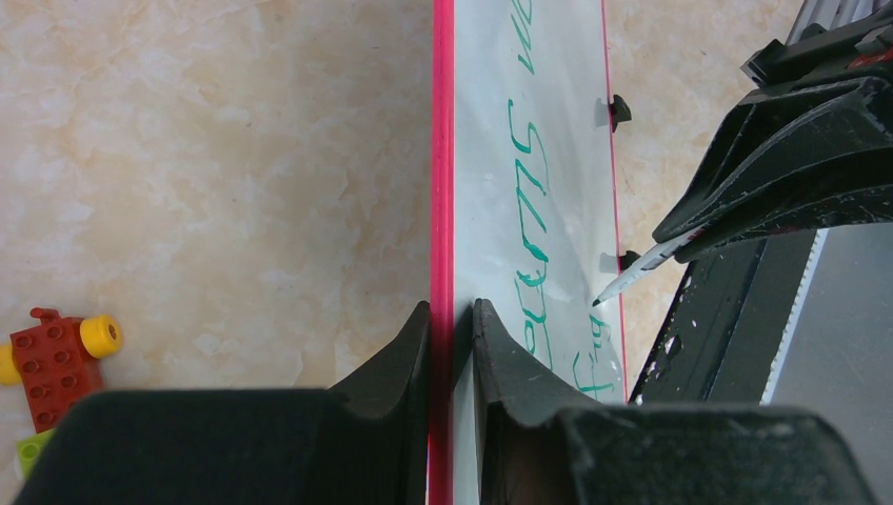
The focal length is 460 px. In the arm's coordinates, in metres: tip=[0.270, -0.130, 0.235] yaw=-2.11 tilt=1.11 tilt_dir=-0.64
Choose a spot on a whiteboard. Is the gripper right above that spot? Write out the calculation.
Whiteboard: pixel (534, 209)
Where the gripper would land: (454, 311)
Offset right in the image ≈ 0.047 m
Offset up in the image ≈ 0.052 m
Image right, in the arm's axes = (cos(yaw), sin(yaw)) = (cos(-2.11), sin(-2.11)) = (-0.513, -0.858)
Image up, in the arm's axes = (-sin(yaw), cos(yaw)) = (0.858, -0.513)
Move = offset right · image right + offset up · image up = 0.047 · (-0.513, -0.858) + 0.052 · (0.858, -0.513) = (0.021, -0.067) m
Target = tip + move = (0.270, -0.130) + (0.021, -0.067) = (0.291, -0.197) m
Length of the move = √(0.021² + (-0.067)²) = 0.070 m
Lined up (within 0.02 m)? 0.070 ≥ 0.02, so no
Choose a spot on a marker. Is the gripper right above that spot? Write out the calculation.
Marker: pixel (665, 249)
Where the gripper would land: (454, 311)
Offset right in the image ≈ 0.130 m
Offset up in the image ≈ 0.043 m
Image right, in the arm's axes = (cos(yaw), sin(yaw)) = (cos(-2.11), sin(-2.11)) = (-0.513, -0.858)
Image up, in the arm's axes = (-sin(yaw), cos(yaw)) = (0.858, -0.513)
Move = offset right · image right + offset up · image up = 0.130 · (-0.513, -0.858) + 0.043 · (0.858, -0.513) = (-0.030, -0.134) m
Target = tip + move = (0.270, -0.130) + (-0.030, -0.134) = (0.240, -0.264) m
Length of the move = √((-0.030)² + (-0.134)²) = 0.137 m
Lined up (within 0.02 m)? 0.137 ≥ 0.02, so no
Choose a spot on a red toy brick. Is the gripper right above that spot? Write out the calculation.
Red toy brick: pixel (57, 365)
Where the gripper would land: (454, 311)
Offset right in the image ≈ -0.211 m
Offset up in the image ≈ -0.020 m
Image right, in the arm's axes = (cos(yaw), sin(yaw)) = (cos(-2.11), sin(-2.11)) = (-0.513, -0.858)
Image up, in the arm's axes = (-sin(yaw), cos(yaw)) = (0.858, -0.513)
Move = offset right · image right + offset up · image up = -0.211 · (-0.513, -0.858) + (-0.020) · (0.858, -0.513) = (0.091, 0.191) m
Target = tip + move = (0.270, -0.130) + (0.091, 0.191) = (0.361, 0.061) m
Length of the move = √(0.091² + 0.191²) = 0.212 m
Lined up (within 0.02 m)? 0.212 ≥ 0.02, so no
